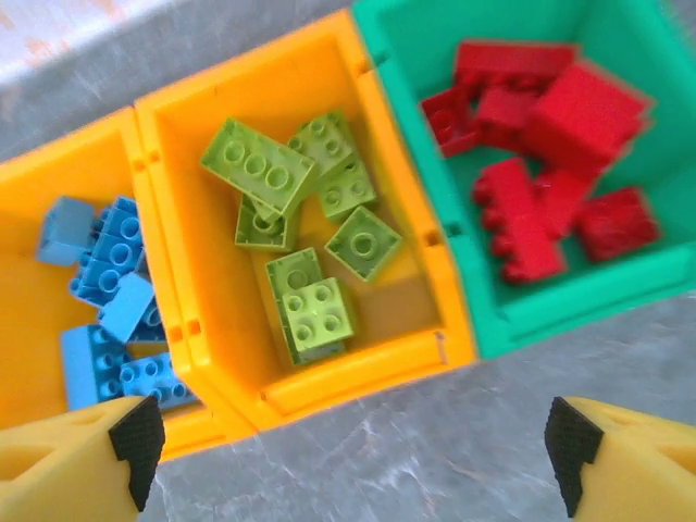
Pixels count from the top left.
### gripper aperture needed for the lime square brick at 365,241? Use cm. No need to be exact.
3

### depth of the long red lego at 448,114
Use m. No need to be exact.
0.24

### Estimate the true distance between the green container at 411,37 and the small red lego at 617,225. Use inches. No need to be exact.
6

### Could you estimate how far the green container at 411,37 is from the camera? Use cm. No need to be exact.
22

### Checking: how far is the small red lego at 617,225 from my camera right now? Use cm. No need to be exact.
22

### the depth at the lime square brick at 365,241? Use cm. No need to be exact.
24

